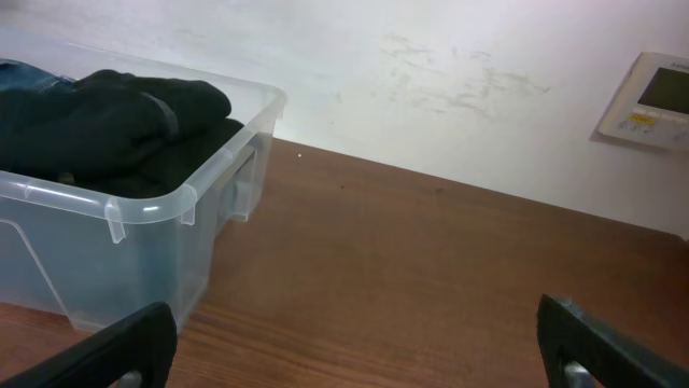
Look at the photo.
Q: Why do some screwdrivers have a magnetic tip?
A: A magnetic tip holds a steel screw in place so it doesn't fall off while you line it up.
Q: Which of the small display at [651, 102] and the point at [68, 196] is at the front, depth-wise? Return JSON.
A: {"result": "point at [68, 196]"}
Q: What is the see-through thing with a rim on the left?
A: A clear plastic storage bin
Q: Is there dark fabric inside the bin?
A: Yes, there is dark fabric piled inside the bin.
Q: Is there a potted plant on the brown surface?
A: No, there isn't one.
